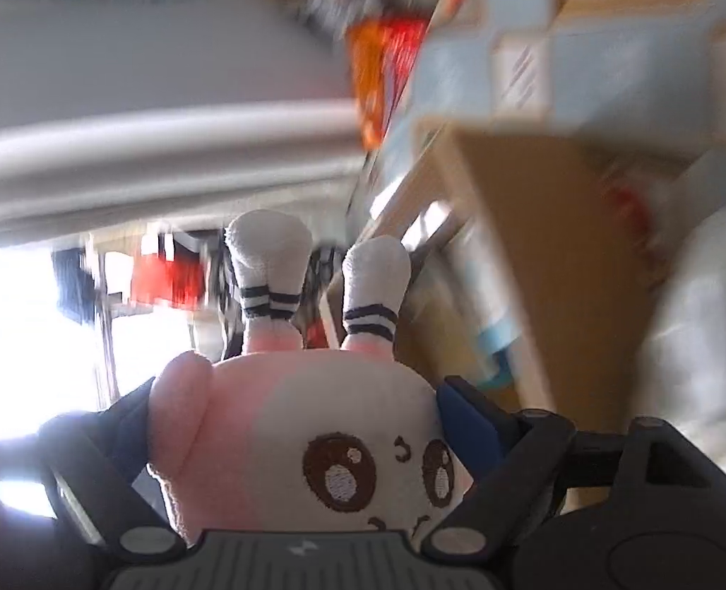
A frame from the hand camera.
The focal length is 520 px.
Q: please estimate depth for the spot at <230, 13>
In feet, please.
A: 5.2 feet
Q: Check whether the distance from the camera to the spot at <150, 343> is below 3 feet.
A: no
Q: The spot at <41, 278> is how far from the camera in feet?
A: 7.9 feet
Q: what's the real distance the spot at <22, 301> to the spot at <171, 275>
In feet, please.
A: 3.2 feet
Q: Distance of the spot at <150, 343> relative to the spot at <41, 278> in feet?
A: 2.3 feet
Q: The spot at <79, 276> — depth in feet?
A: 6.8 feet
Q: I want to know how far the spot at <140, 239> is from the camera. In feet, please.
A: 8.4 feet
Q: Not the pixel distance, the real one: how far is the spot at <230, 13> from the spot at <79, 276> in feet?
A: 4.2 feet
